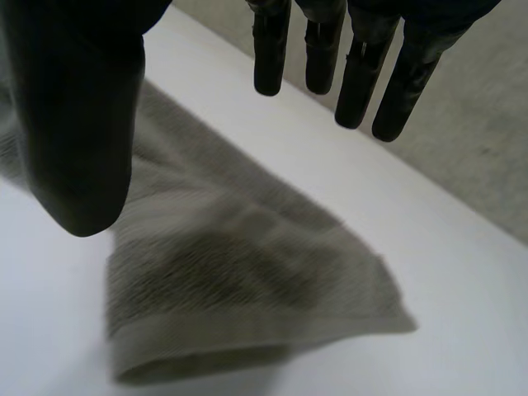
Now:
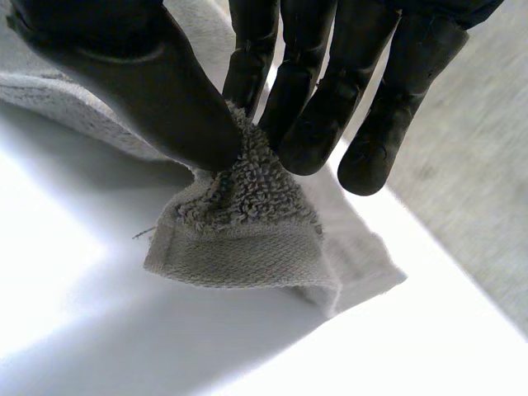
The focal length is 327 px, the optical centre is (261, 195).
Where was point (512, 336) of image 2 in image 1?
[481, 223]
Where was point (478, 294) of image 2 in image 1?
[450, 198]
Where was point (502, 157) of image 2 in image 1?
[444, 82]
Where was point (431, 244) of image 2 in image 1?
[404, 168]
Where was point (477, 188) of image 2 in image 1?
[431, 113]
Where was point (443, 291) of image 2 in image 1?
[418, 200]
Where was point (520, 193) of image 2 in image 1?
[465, 108]
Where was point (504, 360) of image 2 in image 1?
[474, 240]
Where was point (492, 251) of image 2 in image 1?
[453, 161]
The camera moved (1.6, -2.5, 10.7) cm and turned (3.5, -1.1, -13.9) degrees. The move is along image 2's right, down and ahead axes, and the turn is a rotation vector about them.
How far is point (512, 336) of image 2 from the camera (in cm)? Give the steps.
Match in image 1: (481, 223)
Lens distortion: small
Corrected for the turn = (481, 223) rotated by (-3.5, 1.1, 13.9) degrees = (477, 298)
Disparity in y = 298 − 336 = -38 px
Pixels from centre = 298 − 195 = 103 px
Depth = (focal length × move down − pixels from centre × move ahead) ÷ disparity = (327 × (-2.5) − 103 × 10.7) ÷ (-38) = (-817.5 − 1102.1) ÷ (-38) = -1919.6 ÷ (-38) = 50.5 cm
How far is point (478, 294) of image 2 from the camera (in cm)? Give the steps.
Match in image 1: (450, 198)
Lens distortion: small
Corrected for the turn = (450, 198) rotated by (-3.5, 1.1, 13.9) degrees = (451, 265)
Disparity in y = 265 − 294 = -29 px
Pixels from centre = 265 − 195 = 70 px
Depth = (focal length × move down − pixels from centre × move ahead) ÷ disparity = (327 × (-2.5) − 70 × 10.7) ÷ (-29) = (-817.5 − 749) ÷ (-29) = -1566.5 ÷ (-29) = 54.0 cm
